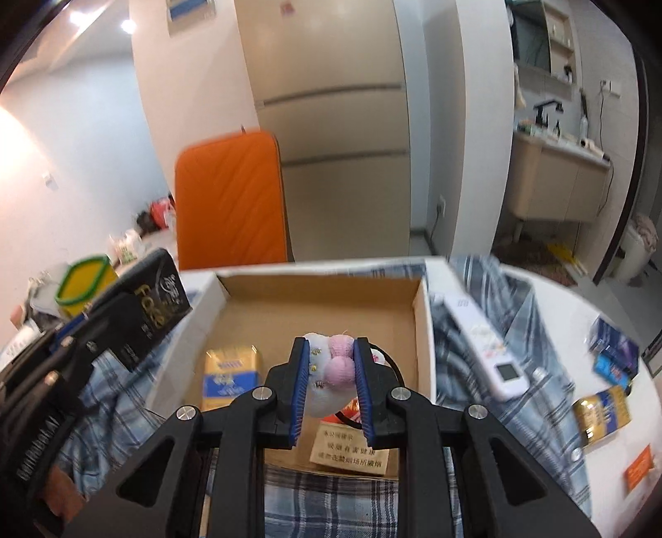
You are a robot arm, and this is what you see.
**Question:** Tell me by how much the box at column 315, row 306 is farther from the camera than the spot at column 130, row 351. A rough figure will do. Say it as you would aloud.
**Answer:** nineteen centimetres

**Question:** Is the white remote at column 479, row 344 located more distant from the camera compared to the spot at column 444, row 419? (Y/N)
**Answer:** Y

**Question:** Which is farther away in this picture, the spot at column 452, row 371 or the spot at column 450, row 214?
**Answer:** the spot at column 450, row 214

